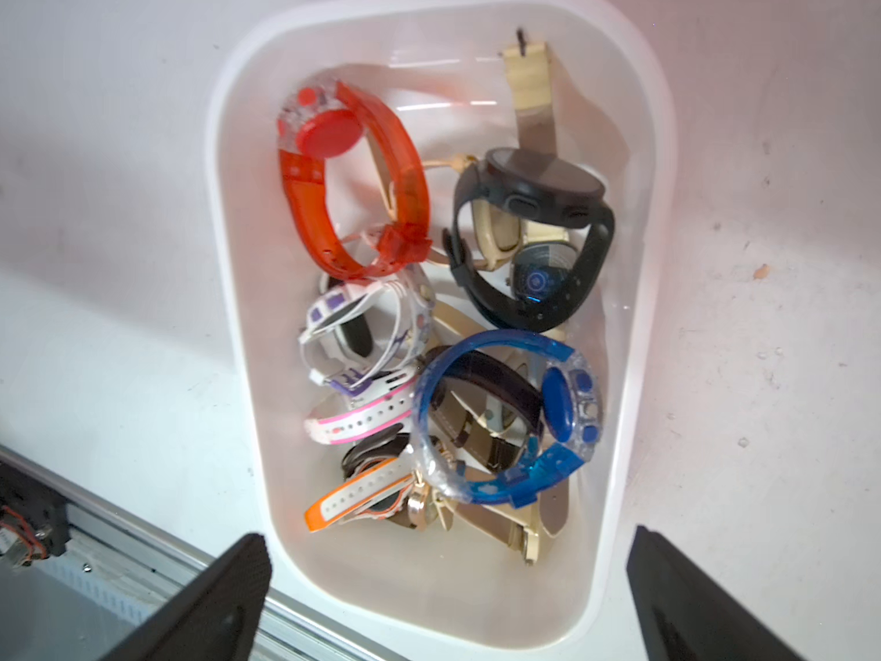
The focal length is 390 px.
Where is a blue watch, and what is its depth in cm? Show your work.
Position in the image: (571, 407)
Endpoints: (412, 410), (601, 425)
Size in the image = sqrt((601 - 412)^2 + (425 - 410)^2) = 190 px
Actual size ≈ 7.9 cm
Depth = focal length * actual size / size in the image = 390 * 7.9 / 190 = 16.2 cm
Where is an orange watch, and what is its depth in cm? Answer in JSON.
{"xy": [331, 111], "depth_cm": 15.3}
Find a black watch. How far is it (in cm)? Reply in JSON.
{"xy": [533, 184], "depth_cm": 12.9}
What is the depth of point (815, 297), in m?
0.164
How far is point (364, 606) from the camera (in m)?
0.192
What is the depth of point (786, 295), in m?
0.166
